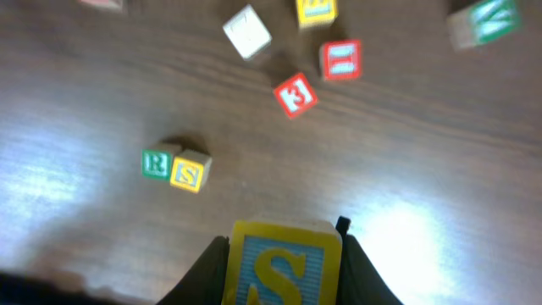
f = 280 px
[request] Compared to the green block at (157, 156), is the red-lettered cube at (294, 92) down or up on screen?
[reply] up
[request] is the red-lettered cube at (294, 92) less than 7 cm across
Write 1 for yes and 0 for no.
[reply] 1
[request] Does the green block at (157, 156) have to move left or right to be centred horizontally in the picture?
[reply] right
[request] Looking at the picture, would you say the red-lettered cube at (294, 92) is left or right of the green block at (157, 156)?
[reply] right
